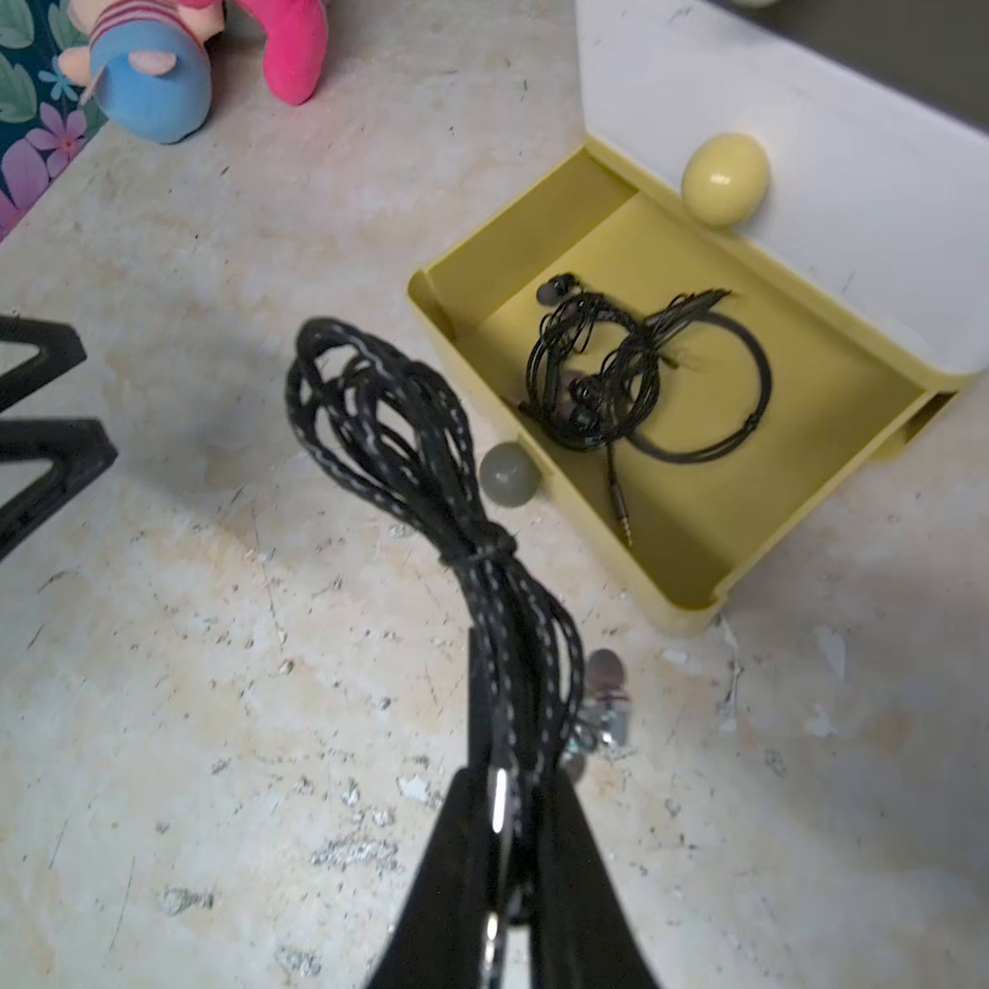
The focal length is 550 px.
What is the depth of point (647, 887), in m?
0.215
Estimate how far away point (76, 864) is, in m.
0.262
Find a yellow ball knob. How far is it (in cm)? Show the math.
Position in the image: (725, 173)
Edge pixels: (692, 157), (759, 202)
Apparent span = sqrt((759 - 692)^2 + (202 - 157)^2) = 81 px
Real span: about 2.7 cm
Distance from the camera = focal length * real span / apparent span = 550 * 2.7 / 81 = 18.3 cm
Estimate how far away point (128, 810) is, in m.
0.266
